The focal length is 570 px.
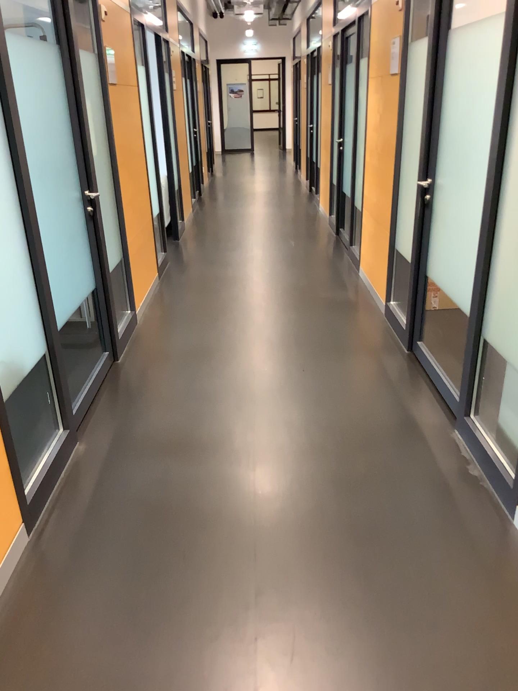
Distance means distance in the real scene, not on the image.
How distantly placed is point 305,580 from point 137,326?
258 cm

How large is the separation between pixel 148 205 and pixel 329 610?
374 cm

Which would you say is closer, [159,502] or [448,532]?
[448,532]

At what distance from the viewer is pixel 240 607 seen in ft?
5.90

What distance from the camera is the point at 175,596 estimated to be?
1843 millimetres

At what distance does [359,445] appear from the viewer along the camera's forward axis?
2621 mm

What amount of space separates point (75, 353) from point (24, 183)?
49.8 inches

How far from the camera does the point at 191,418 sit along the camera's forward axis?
114 inches

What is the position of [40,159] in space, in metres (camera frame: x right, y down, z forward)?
(-0.94, -0.77, 2.47)

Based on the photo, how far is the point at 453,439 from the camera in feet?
8.58

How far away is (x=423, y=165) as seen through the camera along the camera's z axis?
3574mm

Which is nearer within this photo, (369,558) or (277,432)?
(369,558)

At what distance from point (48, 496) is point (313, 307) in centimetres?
254

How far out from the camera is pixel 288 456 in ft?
8.39

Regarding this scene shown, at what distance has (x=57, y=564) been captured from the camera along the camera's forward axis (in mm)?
1982

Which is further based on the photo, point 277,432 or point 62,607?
point 277,432

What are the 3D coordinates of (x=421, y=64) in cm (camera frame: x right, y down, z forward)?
(97, -162, 340)

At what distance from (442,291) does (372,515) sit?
2.52 m

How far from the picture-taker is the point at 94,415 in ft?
9.67

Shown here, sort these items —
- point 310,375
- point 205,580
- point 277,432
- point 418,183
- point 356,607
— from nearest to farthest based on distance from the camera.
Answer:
point 356,607
point 205,580
point 277,432
point 310,375
point 418,183

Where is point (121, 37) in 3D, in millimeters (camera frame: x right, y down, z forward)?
(-875, -1923, 3670)

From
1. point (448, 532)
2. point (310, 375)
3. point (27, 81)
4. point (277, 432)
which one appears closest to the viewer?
point (448, 532)

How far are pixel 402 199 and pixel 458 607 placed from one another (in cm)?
262
